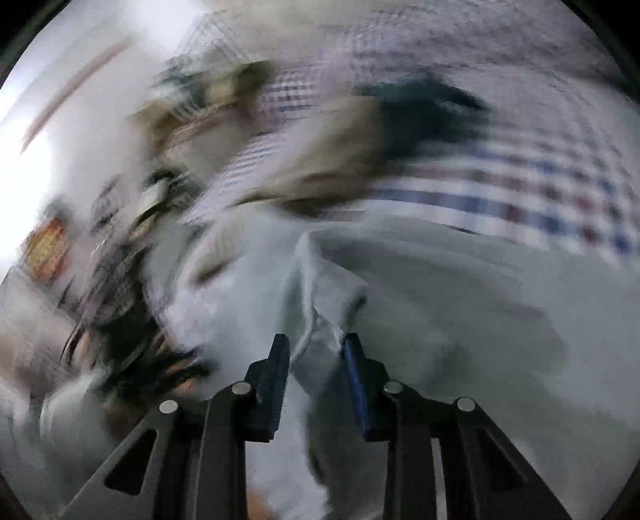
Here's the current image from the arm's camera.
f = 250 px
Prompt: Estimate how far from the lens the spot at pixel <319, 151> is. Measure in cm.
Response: 30 cm

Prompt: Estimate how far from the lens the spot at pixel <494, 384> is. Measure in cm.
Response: 13 cm

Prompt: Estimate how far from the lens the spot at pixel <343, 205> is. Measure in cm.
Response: 34 cm

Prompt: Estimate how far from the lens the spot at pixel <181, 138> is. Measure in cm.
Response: 108 cm

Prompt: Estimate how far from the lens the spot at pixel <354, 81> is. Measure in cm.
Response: 63 cm

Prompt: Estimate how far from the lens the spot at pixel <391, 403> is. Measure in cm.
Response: 7 cm

